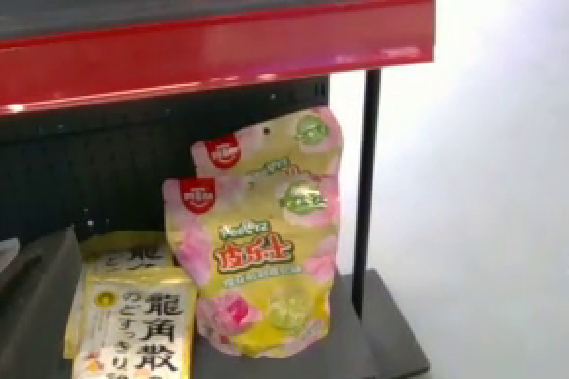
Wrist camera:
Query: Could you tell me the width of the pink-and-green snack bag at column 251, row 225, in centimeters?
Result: Close to 15.0 centimeters.
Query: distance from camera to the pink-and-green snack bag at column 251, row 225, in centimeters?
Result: Approximately 62.4 centimeters.
